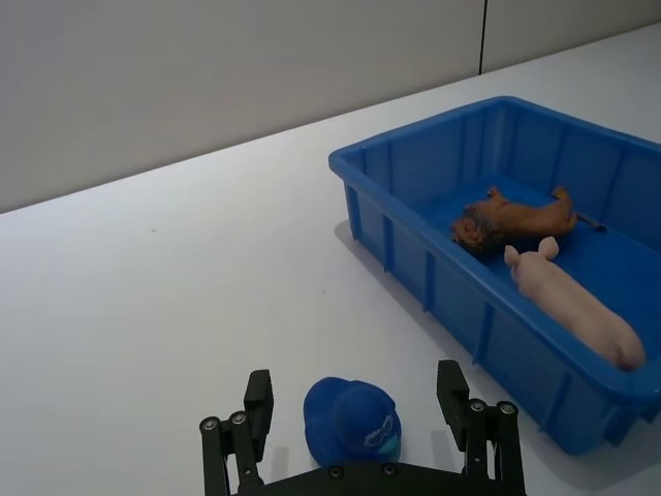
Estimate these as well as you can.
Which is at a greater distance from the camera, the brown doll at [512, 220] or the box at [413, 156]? the box
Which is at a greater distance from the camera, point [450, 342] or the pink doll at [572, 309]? point [450, 342]
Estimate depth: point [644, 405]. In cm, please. 13.5 centimetres
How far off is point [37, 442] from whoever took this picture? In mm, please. 210 millimetres
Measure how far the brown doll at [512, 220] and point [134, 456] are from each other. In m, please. 0.257 metres
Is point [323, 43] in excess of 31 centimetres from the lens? yes
